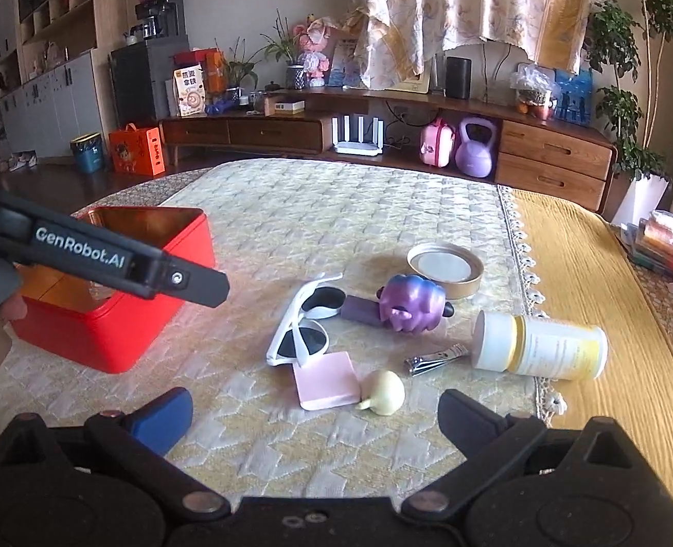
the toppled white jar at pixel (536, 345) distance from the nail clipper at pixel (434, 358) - 8 cm
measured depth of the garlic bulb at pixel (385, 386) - 24 cm
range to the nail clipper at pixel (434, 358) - 28 cm
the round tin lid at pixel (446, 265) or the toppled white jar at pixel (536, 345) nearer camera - The toppled white jar
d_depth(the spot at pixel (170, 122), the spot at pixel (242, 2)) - 28 cm
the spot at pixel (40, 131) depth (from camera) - 283 cm
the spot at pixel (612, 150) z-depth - 122 cm
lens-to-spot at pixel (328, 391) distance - 25 cm
